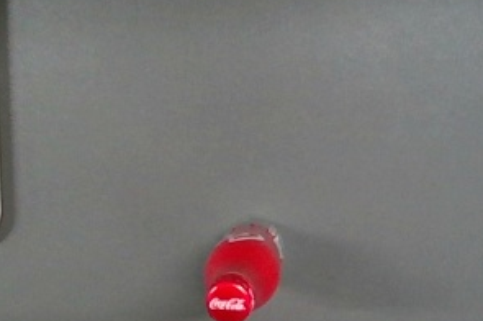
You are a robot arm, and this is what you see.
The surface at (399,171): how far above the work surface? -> approximately 0.000 m
